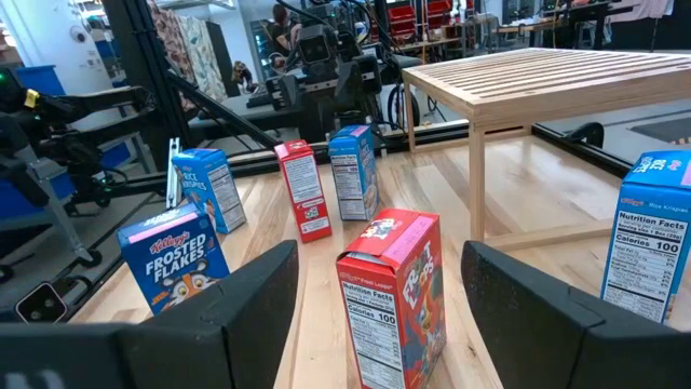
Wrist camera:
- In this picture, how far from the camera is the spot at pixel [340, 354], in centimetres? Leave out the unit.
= 28.4
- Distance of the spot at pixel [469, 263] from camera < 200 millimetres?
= Yep.
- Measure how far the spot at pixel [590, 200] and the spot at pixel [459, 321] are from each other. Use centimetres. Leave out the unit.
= 28.3
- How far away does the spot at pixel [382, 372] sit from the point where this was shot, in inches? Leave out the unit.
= 9.0
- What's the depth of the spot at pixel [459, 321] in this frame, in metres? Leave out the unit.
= 0.298
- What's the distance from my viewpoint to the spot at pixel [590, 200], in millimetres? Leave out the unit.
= 449
